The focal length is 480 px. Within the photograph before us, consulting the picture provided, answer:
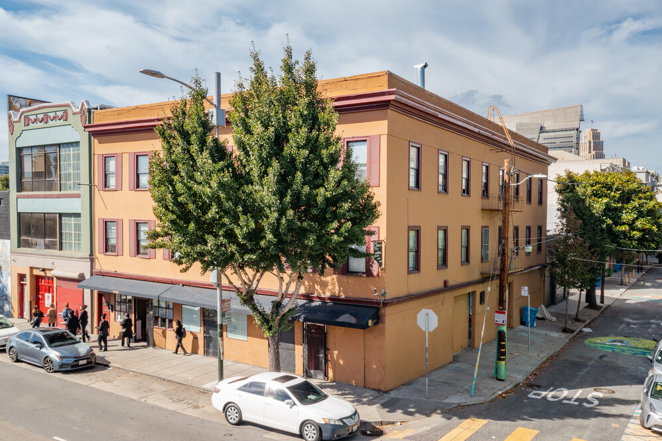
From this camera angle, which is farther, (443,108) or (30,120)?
(30,120)

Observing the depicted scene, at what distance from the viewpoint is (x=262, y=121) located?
46.6 ft

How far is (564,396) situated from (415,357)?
209 inches

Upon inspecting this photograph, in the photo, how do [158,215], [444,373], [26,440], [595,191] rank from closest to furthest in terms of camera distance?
[26,440] → [158,215] → [444,373] → [595,191]

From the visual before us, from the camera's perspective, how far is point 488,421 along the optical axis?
1442cm

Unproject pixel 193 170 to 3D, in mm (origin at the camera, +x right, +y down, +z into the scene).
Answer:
(-4283, -1549, 14760)

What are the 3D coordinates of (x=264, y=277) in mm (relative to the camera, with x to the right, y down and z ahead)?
(-2731, 2355, 19666)

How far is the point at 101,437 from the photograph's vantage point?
12377 millimetres

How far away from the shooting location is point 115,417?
1395 cm

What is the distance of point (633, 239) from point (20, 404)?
38.4 metres

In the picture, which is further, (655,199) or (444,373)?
(655,199)

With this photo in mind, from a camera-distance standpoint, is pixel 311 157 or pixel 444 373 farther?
pixel 444 373

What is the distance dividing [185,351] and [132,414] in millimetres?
7369

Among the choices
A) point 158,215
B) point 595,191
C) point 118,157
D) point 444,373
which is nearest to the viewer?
point 158,215

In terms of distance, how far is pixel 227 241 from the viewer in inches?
546

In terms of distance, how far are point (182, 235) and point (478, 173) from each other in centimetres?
1553

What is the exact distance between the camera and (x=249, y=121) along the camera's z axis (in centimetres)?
1448

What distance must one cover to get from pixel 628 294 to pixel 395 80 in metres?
38.8

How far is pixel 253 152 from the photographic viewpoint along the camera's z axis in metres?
13.8

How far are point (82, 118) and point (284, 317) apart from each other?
17.4 metres

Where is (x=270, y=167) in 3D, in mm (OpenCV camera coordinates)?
(-1698, -1500, 13446)

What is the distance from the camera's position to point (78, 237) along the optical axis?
25.9 meters

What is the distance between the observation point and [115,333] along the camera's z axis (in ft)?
79.9
